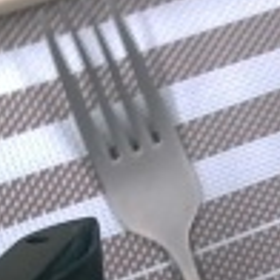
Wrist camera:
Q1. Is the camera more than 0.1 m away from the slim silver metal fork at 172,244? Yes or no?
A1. yes

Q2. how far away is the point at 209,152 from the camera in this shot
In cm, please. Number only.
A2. 17.1

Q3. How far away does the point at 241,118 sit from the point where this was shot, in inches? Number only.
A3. 6.8

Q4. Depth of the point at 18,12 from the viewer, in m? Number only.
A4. 0.183

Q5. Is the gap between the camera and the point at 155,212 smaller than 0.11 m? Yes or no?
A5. no

